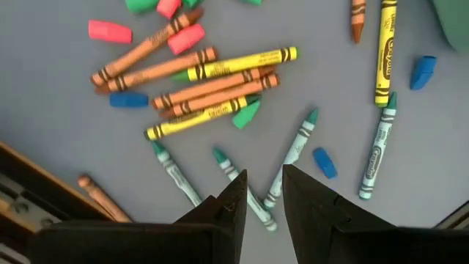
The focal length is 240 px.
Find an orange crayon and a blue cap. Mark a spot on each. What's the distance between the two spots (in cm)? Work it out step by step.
Orange crayon: pixel (269, 81), depth: about 17.0 cm
Blue cap: pixel (426, 64), depth: about 16.9 cm
Offset in the image plane: about 11.4 cm
Depth offset = 17.0 - 16.9 = 0.1 cm
Distance = sqrt(offset in the image plane^2 + depth offset^2) = sqrt(11.4^2 + 0.1^2) = 11.4 cm
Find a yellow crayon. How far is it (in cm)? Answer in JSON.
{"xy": [382, 94], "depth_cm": 17.7}
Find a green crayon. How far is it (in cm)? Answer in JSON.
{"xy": [225, 164], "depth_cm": 18.8}
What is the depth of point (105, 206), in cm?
19.4
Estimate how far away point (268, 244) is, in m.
0.221
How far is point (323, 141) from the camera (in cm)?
19.4
